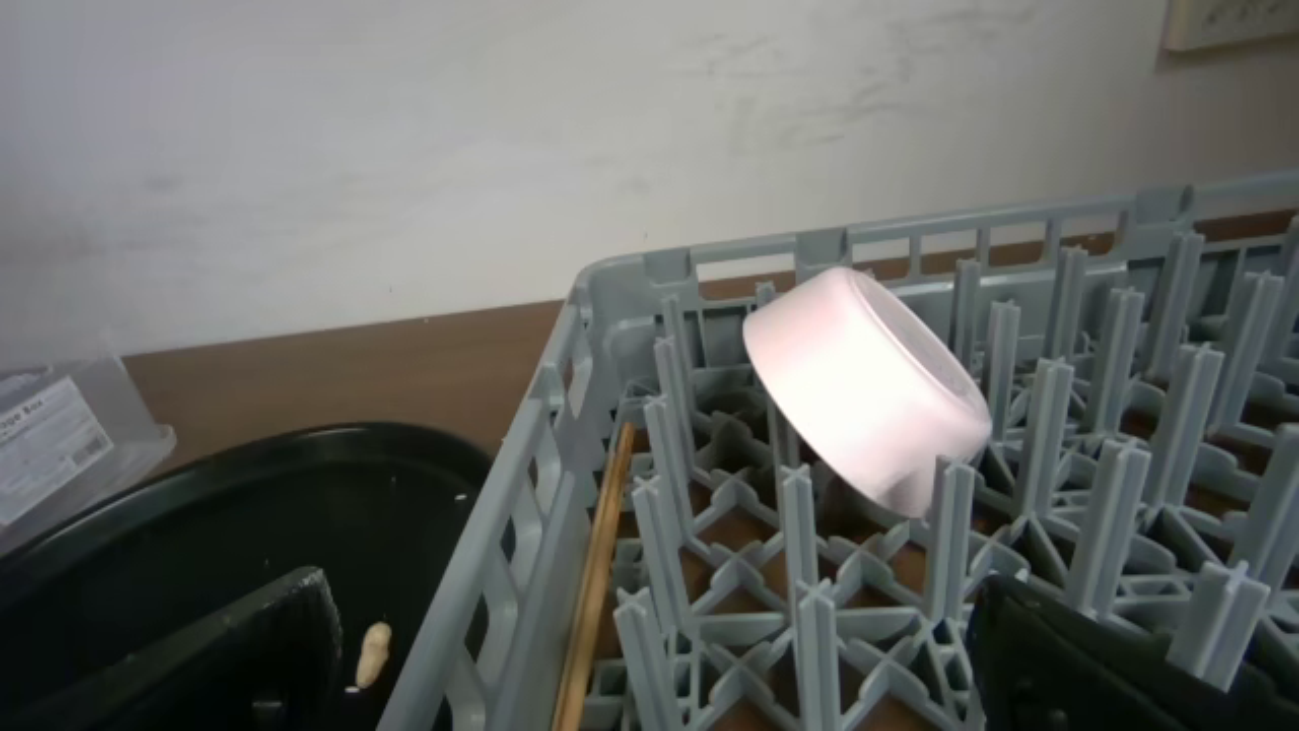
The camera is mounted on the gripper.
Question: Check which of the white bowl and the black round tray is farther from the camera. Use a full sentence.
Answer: Between the white bowl and the black round tray, the object deeper in the scene is the black round tray.

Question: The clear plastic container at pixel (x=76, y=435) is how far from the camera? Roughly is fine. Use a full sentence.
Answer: The clear plastic container at pixel (x=76, y=435) sits 45 centimeters from the camera.

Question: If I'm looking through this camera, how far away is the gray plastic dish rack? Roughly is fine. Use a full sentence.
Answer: The photo places the gray plastic dish rack at a depth of 38 centimeters.

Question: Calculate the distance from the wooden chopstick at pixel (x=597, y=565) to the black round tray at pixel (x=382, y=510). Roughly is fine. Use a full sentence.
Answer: In the real scene, the wooden chopstick at pixel (x=597, y=565) and the black round tray at pixel (x=382, y=510) are separated by 17 centimeters, point to point.

